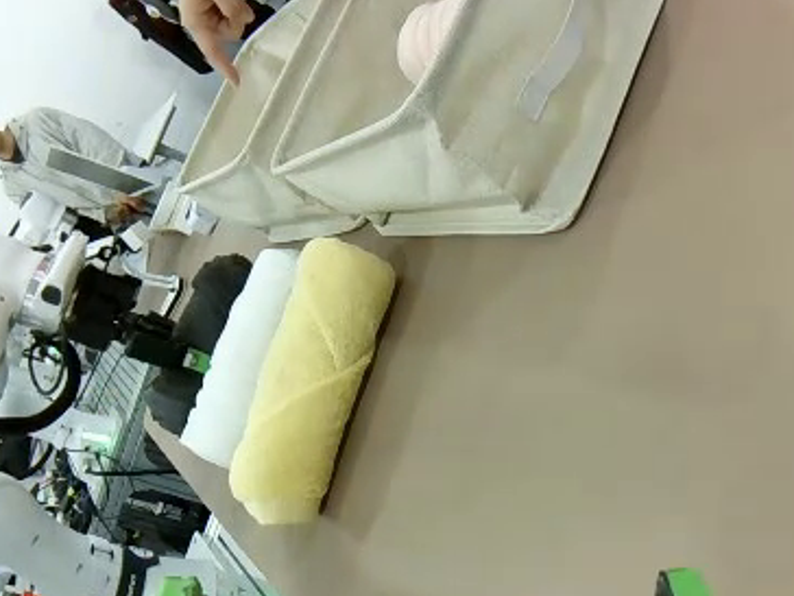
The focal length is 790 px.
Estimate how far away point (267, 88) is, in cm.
91.9
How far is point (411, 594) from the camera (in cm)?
48.5
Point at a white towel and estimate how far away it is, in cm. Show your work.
Pixel: (217, 420)
Edges: (204, 457), (281, 248)
Span in pixels = sqrt((281 - 204)**2 + (457 - 248)**2) = 223 px
True span ~ 20.4 cm
Depth = focal length * true span / span in pixels = 790 * 20.4 / 223 = 72.3 cm
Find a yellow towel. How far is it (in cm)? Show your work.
Pixel: (323, 343)
Edges: (262, 523), (355, 248)
Span in pixels = sqrt((355 - 262)**2 + (523 - 248)**2) = 290 px
True span ~ 22.1 cm
Depth = focal length * true span / span in pixels = 790 * 22.1 / 290 = 60.2 cm
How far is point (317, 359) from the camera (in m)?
0.59
